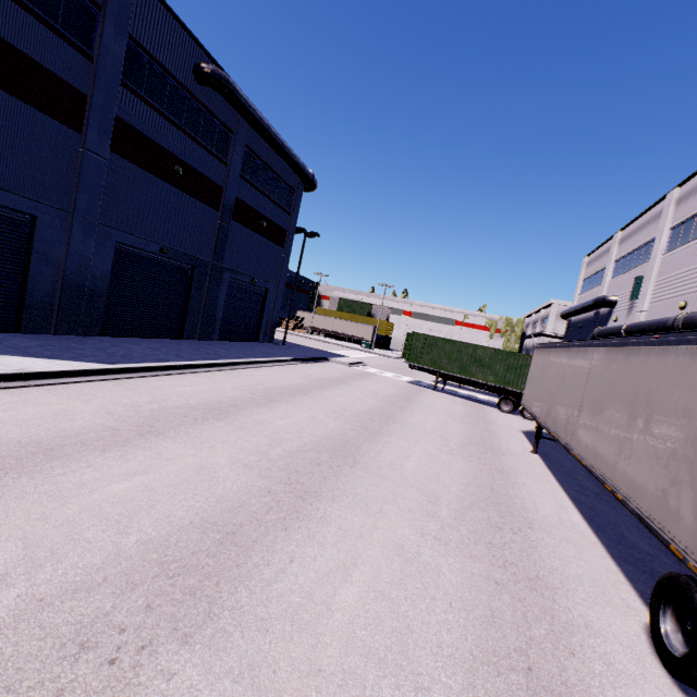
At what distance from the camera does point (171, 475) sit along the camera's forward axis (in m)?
5.93

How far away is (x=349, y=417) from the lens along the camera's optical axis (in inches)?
476

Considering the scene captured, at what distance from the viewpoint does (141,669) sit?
113 inches

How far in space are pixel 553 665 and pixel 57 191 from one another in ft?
61.6

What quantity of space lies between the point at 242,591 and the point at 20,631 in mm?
1867

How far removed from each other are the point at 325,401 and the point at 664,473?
1041cm

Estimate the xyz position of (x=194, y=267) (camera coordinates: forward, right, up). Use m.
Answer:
(20.42, -9.03, 4.75)

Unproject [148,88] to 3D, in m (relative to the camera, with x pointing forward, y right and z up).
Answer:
(15.69, -9.00, 11.69)

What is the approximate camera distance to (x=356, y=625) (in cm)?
373

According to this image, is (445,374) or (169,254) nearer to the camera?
(169,254)

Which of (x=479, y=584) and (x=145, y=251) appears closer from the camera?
(x=479, y=584)

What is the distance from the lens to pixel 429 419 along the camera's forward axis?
14445mm

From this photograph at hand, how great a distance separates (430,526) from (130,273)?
17670 millimetres

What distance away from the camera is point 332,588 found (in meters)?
4.18

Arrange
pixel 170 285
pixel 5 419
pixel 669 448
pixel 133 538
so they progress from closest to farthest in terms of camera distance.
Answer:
1. pixel 133 538
2. pixel 669 448
3. pixel 5 419
4. pixel 170 285

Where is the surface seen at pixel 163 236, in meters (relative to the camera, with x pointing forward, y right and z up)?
(17.95, -9.51, 5.75)

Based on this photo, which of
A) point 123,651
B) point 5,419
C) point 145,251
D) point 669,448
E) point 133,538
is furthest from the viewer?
point 145,251

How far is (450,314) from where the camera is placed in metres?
71.9

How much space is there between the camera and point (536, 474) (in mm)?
10242

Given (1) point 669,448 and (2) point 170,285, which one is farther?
(2) point 170,285

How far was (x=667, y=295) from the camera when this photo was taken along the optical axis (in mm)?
19312

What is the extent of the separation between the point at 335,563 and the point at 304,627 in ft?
3.58

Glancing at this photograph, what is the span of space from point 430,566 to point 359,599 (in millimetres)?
1368
